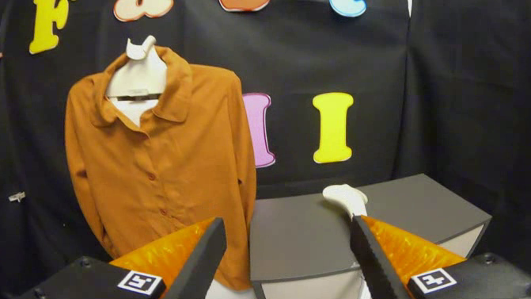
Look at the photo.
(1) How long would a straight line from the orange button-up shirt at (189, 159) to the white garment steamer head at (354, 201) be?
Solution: around 36.7 centimeters
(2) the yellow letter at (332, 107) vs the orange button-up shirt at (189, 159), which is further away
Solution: the yellow letter
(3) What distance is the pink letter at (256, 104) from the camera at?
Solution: around 91.7 centimeters
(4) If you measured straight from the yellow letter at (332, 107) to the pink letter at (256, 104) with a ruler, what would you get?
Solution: around 29.2 centimeters
